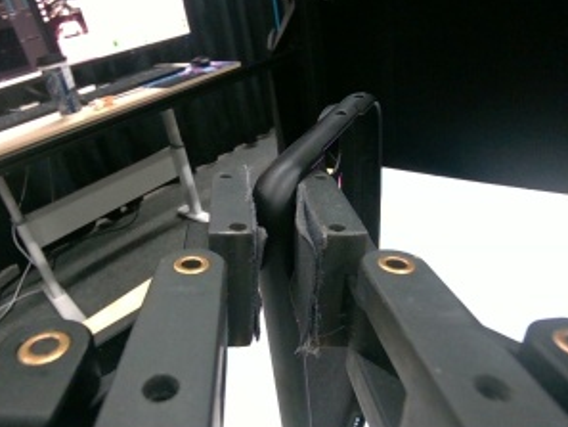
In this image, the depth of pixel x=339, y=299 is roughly 9 centimeters.
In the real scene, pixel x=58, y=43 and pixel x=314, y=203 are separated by 172 centimeters, point to point.
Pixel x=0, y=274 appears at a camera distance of 185 centimeters.
